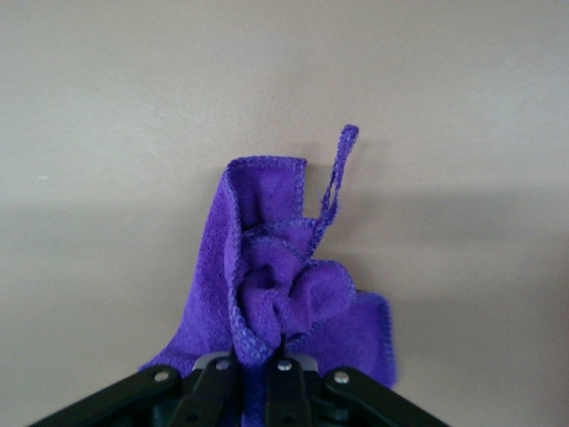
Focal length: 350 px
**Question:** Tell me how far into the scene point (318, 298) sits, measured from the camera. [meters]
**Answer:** 0.185 meters

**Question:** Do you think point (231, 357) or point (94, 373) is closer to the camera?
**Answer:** Point (231, 357)

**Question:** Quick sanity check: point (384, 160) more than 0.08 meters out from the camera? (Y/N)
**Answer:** Y

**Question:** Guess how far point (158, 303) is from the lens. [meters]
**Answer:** 0.223 meters

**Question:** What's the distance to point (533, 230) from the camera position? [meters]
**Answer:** 0.203 meters

